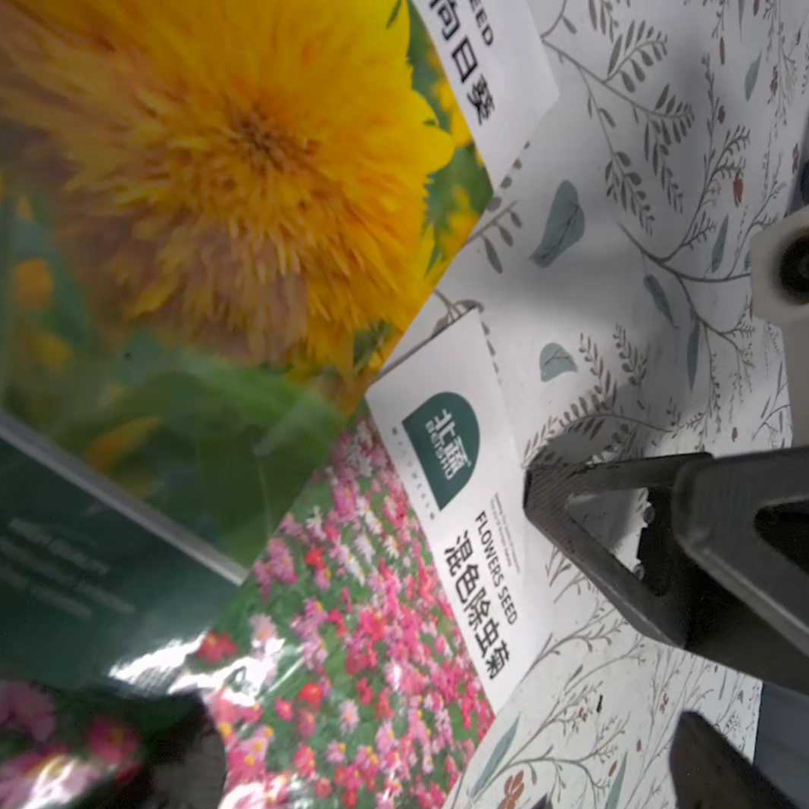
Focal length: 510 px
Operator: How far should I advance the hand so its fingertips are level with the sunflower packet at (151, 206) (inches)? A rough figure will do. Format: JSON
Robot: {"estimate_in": 1}
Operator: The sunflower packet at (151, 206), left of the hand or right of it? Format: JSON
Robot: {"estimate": "left"}
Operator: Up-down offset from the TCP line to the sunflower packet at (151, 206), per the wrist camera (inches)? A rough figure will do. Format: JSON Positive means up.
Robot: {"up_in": 3}
